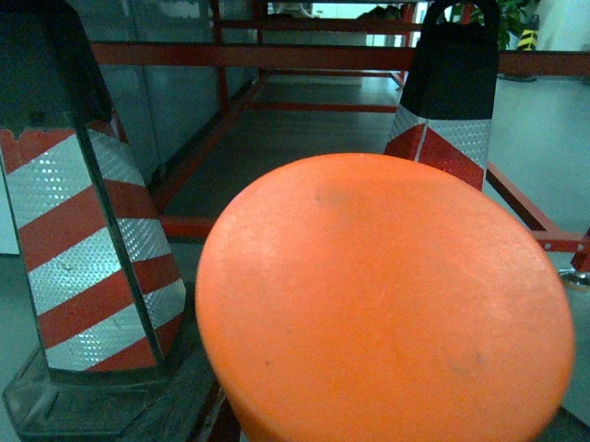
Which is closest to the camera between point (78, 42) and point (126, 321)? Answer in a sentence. From the camera's viewpoint, the closer of point (78, 42) and point (126, 321) is point (78, 42).
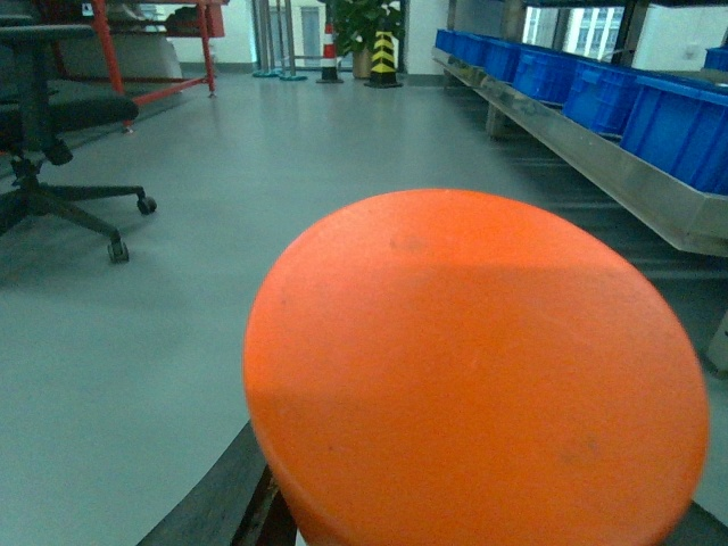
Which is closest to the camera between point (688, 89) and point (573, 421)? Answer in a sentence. From the camera's viewpoint, the closer of point (688, 89) and point (573, 421) is point (573, 421).
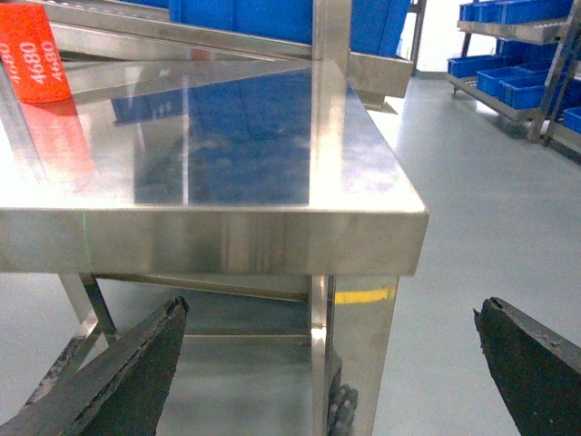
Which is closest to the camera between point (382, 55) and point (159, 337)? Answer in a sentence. From the camera's viewpoint, the closer of point (382, 55) and point (159, 337) is point (159, 337).
